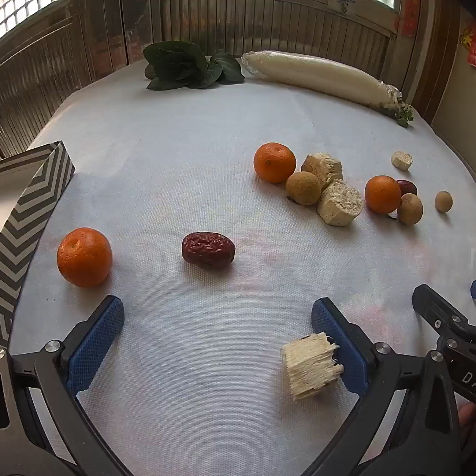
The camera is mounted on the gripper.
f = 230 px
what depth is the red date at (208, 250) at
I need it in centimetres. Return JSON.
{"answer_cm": 12}
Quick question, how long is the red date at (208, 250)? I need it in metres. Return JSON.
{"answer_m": 0.03}
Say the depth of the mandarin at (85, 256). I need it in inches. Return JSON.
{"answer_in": 4}
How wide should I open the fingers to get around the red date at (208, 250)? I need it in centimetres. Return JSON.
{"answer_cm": 2}
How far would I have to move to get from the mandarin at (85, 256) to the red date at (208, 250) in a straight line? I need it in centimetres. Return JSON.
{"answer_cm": 6}
